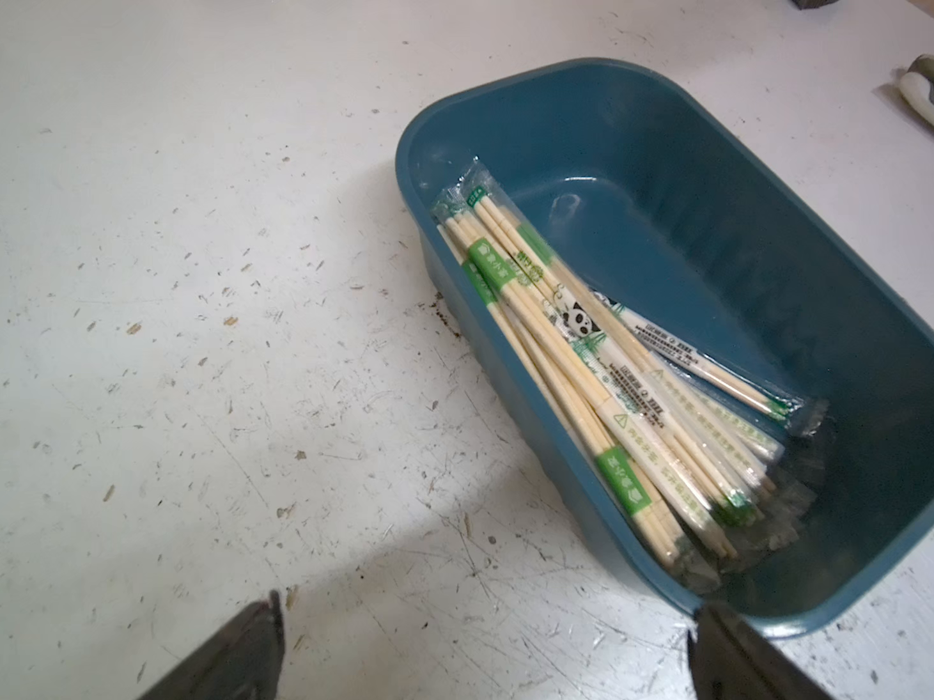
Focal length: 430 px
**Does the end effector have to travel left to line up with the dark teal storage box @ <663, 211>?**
nope

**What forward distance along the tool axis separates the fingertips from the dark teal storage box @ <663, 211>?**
roughly 22.3 centimetres

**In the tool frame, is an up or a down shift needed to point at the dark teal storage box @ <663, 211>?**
up

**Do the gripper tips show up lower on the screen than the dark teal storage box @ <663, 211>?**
yep

